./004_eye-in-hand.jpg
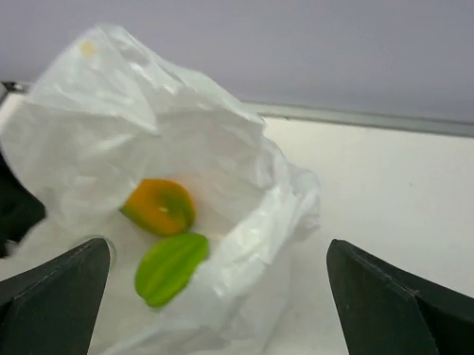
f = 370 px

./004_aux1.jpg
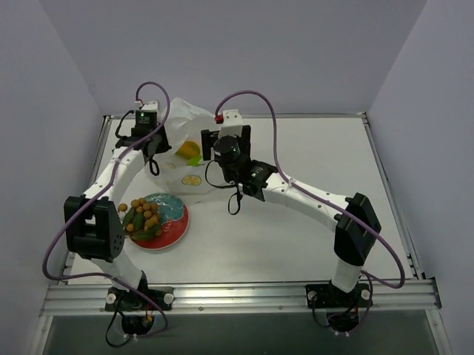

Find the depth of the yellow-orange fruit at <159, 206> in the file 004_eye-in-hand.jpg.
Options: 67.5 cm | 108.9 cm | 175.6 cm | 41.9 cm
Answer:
41.9 cm
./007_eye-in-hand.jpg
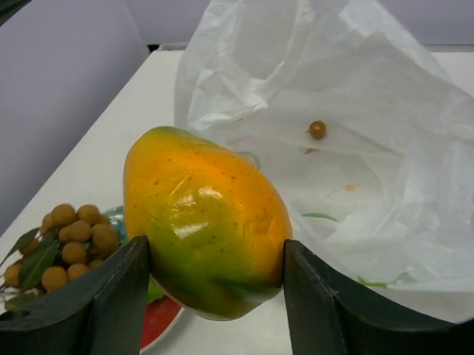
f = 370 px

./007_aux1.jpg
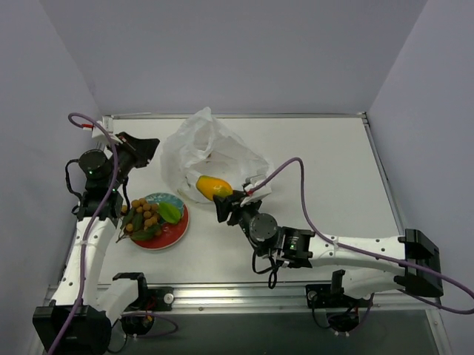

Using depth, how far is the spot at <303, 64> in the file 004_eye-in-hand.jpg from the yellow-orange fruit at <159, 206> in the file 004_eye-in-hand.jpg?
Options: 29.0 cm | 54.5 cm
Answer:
29.0 cm
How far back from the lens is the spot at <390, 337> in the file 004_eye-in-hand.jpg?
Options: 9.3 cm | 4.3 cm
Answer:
9.3 cm
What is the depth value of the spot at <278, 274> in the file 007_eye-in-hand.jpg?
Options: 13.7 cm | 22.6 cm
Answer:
13.7 cm
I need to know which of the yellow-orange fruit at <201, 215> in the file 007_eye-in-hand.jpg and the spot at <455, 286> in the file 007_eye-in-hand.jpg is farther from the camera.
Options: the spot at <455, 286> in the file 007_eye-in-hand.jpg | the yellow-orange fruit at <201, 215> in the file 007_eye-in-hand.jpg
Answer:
the spot at <455, 286> in the file 007_eye-in-hand.jpg
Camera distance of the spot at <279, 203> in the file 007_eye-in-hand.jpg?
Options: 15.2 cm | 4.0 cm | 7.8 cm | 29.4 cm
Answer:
15.2 cm
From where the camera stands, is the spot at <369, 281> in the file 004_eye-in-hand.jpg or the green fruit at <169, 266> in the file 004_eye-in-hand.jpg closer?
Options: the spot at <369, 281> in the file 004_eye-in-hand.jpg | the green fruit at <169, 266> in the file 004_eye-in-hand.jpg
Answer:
the spot at <369, 281> in the file 004_eye-in-hand.jpg
